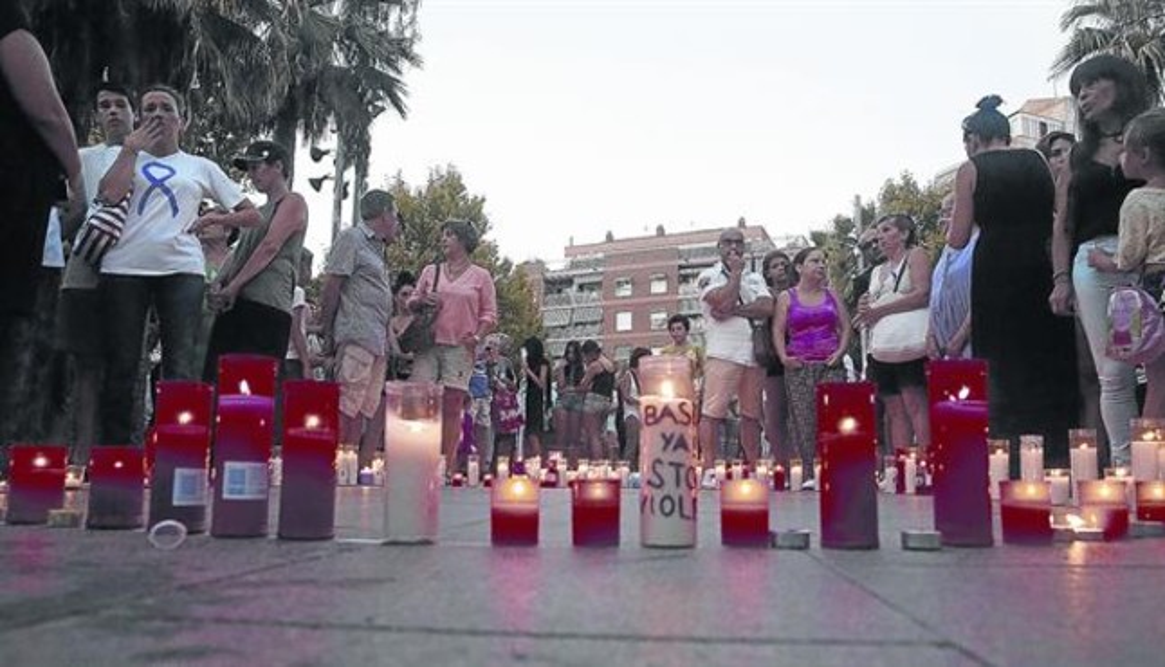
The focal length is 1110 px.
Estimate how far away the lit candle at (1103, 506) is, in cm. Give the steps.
Opposite edges: (1104, 478), (1105, 540)
Actual span ≈ 14.5 cm
Span in pixels = √((1105 − 1104)² + (540 − 478)²) = 62 px
Depth = focal length × actual span / span in pixels = 1110 × 14.5 / 62 = 259.6 cm
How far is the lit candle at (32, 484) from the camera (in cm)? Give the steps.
Opposite edges: (35, 444), (35, 524)
Actual span ≈ 20.9 cm
Span in pixels = 524 − 444 = 80 px
Depth = focal length × actual span / span in pixels = 1110 × 20.9 / 80 = 290.0 cm
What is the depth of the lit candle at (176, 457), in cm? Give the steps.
Opposite edges: (199, 381), (189, 533)
Actual span ≈ 35.0 cm
Span in pixels = √((199 − 189)² + (533 − 381)²) = 152 px
Depth = focal length × actual span / span in pixels = 1110 × 35.0 / 152 = 255.6 cm
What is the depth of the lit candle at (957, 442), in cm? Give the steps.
Opposite edges: (956, 359), (963, 547)
Actual span ≈ 39.9 cm
Span in pixels = √((963 − 956)² + (547 − 359)²) = 188 px
Depth = focal length × actual span / span in pixels = 1110 × 39.9 / 188 = 235.6 cm
